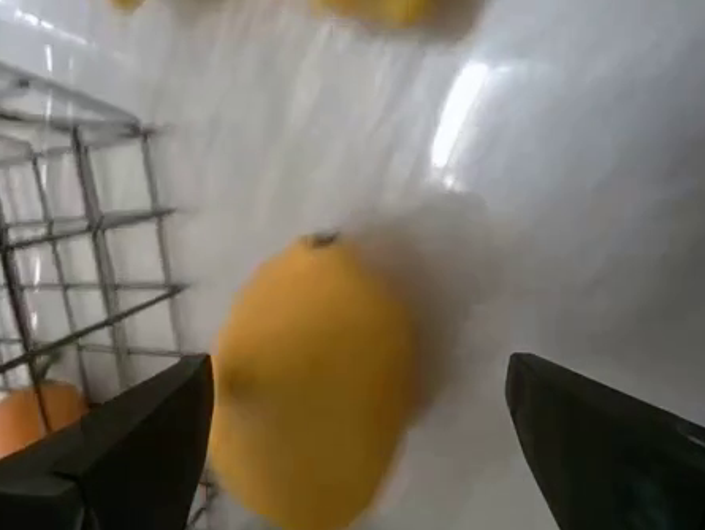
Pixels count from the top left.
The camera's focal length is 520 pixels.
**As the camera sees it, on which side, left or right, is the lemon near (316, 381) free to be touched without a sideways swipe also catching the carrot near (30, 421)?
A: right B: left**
A

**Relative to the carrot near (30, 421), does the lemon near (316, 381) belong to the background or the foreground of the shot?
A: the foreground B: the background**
A

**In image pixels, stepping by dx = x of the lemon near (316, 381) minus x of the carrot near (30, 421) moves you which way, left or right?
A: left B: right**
B

